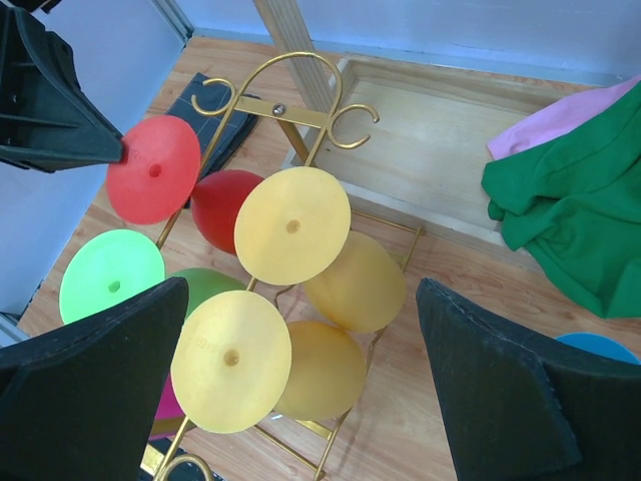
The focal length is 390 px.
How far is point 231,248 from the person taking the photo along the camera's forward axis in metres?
0.350

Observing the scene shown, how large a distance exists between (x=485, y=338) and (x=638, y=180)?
44.7 cm

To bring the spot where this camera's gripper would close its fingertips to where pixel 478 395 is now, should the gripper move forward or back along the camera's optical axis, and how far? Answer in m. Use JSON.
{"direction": "back", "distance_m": 0.053}

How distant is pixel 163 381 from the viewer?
129 mm

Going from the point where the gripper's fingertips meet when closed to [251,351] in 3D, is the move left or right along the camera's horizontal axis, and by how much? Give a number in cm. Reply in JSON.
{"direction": "left", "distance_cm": 2.9}

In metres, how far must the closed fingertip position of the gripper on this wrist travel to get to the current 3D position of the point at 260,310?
0.074

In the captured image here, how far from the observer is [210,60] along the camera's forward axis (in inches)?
32.47

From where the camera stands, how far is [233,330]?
21.8cm

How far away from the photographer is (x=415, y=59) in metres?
0.680

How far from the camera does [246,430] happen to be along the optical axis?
53.0cm

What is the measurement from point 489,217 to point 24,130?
51.0 cm

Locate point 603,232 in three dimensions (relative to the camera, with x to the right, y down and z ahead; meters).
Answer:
(0.307, -0.005, 0.413)

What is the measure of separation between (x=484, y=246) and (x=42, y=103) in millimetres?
471

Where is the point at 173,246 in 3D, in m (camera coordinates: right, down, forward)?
(-0.251, 0.014, 0.679)

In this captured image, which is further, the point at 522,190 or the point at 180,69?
the point at 180,69

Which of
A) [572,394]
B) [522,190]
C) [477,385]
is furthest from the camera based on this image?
[522,190]

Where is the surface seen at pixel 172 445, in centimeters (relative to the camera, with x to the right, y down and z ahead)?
(-8.1, 11.5, 21.5)

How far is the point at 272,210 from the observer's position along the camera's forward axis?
0.788 ft

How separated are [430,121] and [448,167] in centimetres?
8.8

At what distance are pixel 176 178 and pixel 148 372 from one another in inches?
6.06

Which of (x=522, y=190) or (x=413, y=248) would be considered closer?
(x=522, y=190)

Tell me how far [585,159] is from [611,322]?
0.193 metres

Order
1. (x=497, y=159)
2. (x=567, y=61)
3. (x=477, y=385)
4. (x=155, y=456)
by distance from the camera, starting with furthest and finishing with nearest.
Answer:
(x=567, y=61) → (x=497, y=159) → (x=155, y=456) → (x=477, y=385)

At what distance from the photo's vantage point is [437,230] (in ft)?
1.715

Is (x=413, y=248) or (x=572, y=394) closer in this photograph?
(x=572, y=394)

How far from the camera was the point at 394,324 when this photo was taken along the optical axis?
52.1 centimetres

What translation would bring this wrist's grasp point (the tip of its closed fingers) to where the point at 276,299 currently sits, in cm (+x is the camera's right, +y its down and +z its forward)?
(-5.4, 7.2, 43.6)
